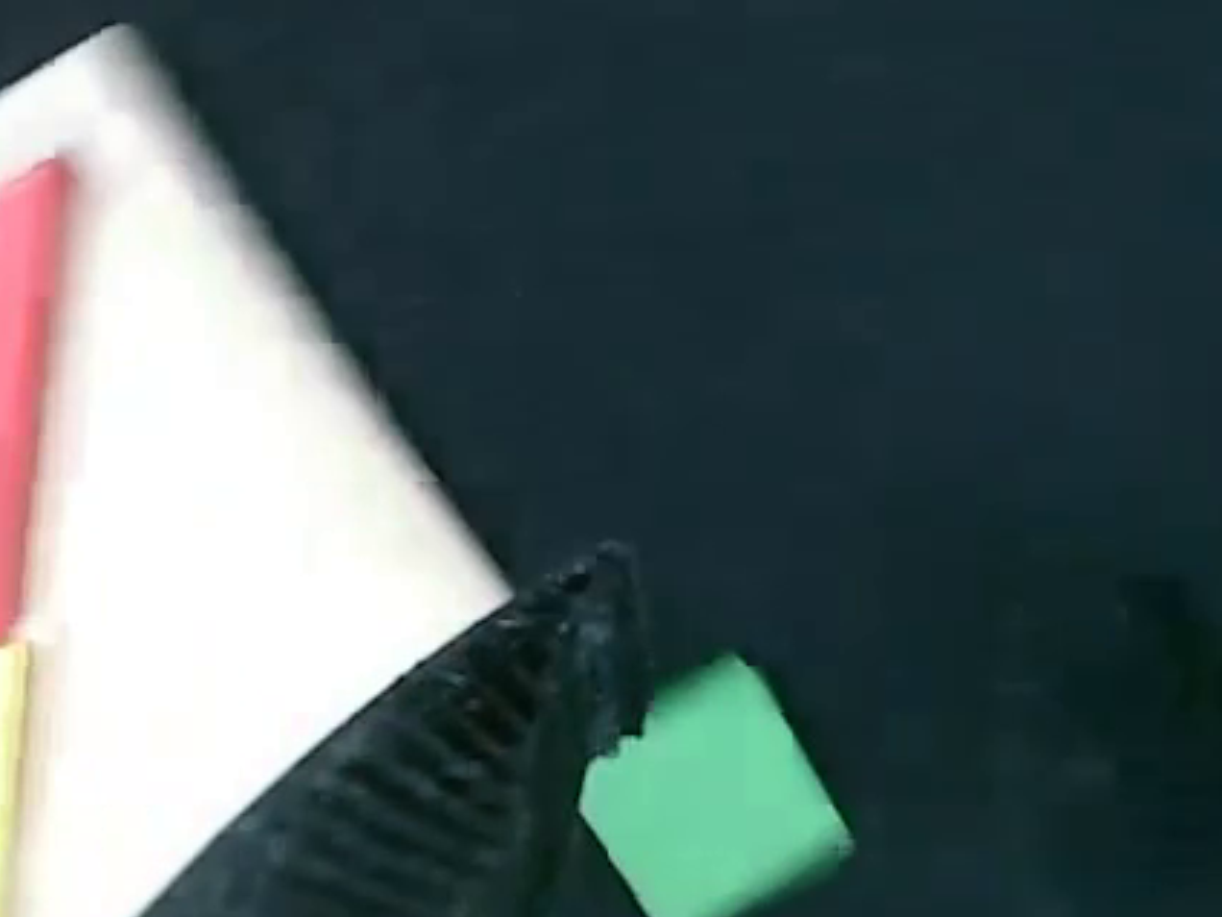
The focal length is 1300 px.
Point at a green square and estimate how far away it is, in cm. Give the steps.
Pixel: (710, 811)
Endpoints: (609, 856), (800, 748)
Apparent size = √((800 - 609)² + (856 - 748)²) = 219 px
Physical size ≈ 3.7 cm
Depth = focal length · physical size / apparent size = 1300 · 3.7 / 219 = 22.0 cm
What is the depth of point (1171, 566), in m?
0.239
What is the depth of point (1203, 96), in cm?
22.8
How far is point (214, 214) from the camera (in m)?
0.204
